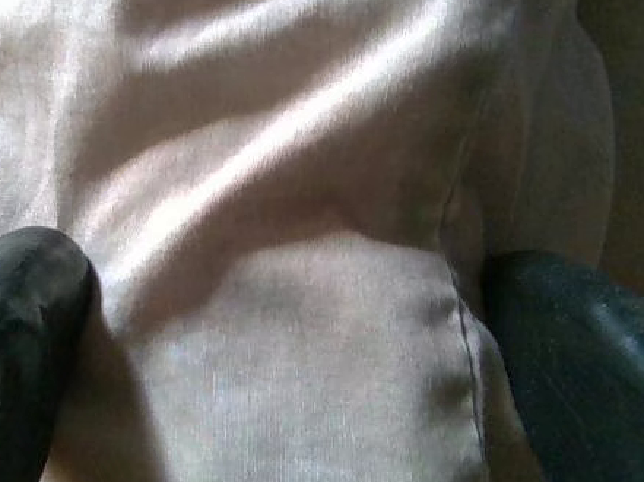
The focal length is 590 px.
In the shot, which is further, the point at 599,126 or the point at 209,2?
the point at 599,126

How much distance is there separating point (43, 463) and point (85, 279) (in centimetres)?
2.7

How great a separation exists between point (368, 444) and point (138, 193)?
0.169 feet

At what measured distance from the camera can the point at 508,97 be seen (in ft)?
0.29

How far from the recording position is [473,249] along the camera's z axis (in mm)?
95

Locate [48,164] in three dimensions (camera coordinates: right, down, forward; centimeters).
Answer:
(-4.7, -1.3, 9.7)

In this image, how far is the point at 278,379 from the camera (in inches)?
3.32

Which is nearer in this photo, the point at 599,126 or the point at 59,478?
the point at 59,478

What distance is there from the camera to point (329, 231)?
0.287 ft

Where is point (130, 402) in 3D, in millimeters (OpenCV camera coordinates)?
(-29, 24, 87)

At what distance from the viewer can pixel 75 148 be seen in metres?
0.09

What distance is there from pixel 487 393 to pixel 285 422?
29 millimetres

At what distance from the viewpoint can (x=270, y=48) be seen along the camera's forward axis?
0.280ft

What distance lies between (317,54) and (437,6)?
0.71 inches

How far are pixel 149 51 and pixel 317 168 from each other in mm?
32

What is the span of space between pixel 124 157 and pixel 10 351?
1.46 inches

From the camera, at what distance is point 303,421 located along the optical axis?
8.2 centimetres

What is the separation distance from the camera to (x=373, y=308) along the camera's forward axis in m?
0.09

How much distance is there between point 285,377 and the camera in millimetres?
84

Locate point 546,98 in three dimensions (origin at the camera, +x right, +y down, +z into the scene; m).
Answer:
(0.038, -0.024, 0.100)

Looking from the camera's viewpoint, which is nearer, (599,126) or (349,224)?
(349,224)
